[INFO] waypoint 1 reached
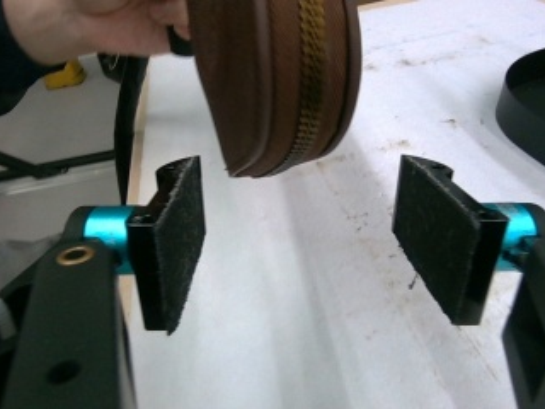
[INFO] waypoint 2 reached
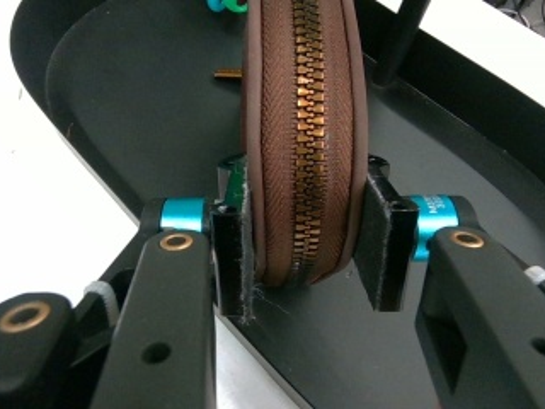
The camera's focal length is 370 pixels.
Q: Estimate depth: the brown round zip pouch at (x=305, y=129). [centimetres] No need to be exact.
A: 9cm
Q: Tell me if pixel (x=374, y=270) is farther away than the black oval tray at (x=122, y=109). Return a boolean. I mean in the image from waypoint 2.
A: False
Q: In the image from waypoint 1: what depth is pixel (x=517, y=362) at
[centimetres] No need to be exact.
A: 7cm
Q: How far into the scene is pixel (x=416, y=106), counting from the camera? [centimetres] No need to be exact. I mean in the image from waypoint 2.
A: 19cm
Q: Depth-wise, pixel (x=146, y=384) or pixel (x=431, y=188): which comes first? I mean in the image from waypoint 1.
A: Pixel (x=431, y=188)
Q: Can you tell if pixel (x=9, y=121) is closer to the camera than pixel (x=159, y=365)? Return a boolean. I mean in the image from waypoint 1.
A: False
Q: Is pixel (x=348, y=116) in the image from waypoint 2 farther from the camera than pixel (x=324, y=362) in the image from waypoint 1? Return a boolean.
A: False
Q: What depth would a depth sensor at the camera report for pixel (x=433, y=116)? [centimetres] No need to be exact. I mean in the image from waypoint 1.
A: 31cm
